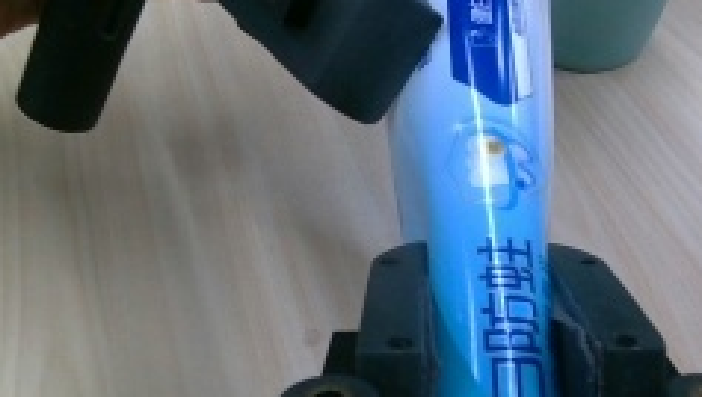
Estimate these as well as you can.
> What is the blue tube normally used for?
It looks like toothpaste, which is used for cleaning teeth.
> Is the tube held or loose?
Held between the black jaws
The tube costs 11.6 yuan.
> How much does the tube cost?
11.6 yuan
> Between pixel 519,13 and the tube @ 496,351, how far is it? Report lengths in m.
0.050 m.
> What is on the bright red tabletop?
The tabletop isn't red; it is pale with a wood grain, and a blue tube is in view above it.
